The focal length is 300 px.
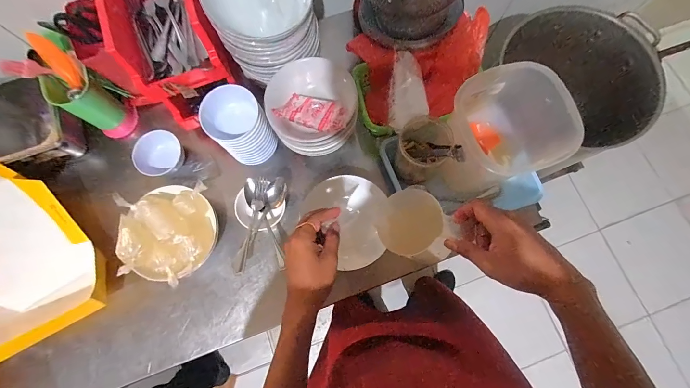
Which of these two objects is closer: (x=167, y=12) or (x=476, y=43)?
(x=167, y=12)

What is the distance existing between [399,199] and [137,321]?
0.535m

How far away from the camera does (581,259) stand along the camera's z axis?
5.423ft

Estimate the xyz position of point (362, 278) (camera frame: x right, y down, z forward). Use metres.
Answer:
(0.030, 0.145, 0.516)

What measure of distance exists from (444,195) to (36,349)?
822 millimetres

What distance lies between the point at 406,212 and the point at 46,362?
708mm

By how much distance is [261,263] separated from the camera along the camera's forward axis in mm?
583

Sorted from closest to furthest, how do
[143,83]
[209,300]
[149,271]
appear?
[143,83]
[149,271]
[209,300]

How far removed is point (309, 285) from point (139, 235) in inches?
13.86

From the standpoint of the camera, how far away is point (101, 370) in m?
0.538

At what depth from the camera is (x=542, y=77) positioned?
0.472 meters

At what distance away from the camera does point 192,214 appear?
0.546 meters

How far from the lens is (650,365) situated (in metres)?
1.411

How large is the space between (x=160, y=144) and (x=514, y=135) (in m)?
0.697

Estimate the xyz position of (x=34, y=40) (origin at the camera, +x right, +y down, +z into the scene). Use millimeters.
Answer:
(-520, -258, 505)

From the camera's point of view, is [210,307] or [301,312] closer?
[301,312]

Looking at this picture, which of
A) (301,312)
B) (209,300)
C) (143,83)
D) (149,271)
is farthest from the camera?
(209,300)

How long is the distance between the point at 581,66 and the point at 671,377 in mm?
1525

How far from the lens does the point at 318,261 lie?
378mm

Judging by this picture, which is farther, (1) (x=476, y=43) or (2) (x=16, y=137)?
(2) (x=16, y=137)

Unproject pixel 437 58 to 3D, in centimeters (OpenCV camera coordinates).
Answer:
(18.4, -27.2, 60.3)

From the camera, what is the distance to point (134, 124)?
2.198ft

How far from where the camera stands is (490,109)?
2.029 ft
